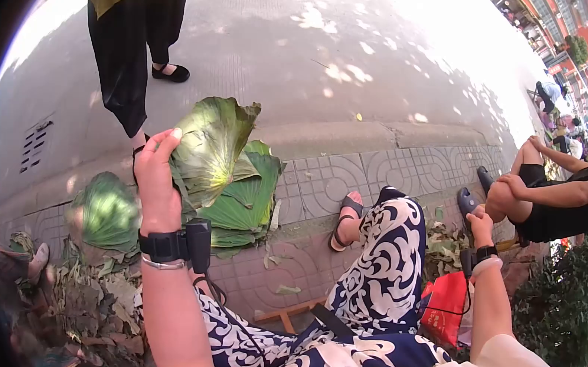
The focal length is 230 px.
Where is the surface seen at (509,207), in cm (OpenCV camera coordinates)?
(80.6, 7.8, 56.7)

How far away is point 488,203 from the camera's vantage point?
659mm

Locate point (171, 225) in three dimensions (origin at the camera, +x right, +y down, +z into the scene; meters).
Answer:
(-0.157, 0.049, 0.254)

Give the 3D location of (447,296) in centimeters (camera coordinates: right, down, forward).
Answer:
(46.4, 34.9, 52.2)

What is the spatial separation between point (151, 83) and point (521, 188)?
1.713m

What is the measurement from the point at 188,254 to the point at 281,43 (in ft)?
4.174

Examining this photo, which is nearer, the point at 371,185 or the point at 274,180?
the point at 274,180

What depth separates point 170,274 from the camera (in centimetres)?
23.3

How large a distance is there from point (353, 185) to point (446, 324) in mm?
637

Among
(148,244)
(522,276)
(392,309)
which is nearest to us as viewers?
(148,244)

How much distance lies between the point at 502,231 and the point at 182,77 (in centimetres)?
216.6

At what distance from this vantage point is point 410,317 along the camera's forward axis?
0.368m

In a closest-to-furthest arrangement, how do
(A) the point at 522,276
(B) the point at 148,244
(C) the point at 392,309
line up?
(B) the point at 148,244, (C) the point at 392,309, (A) the point at 522,276

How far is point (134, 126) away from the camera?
64.1 cm

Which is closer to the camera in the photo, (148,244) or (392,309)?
(148,244)

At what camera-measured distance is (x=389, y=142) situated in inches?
40.24

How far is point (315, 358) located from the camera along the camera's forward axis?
0.229 m

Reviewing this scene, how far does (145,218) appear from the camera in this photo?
0.773 feet

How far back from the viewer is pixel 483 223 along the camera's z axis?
0.421 metres

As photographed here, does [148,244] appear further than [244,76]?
No

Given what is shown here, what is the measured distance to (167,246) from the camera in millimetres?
238

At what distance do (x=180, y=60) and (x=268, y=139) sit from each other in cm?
73.5

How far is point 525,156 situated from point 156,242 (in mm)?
1617
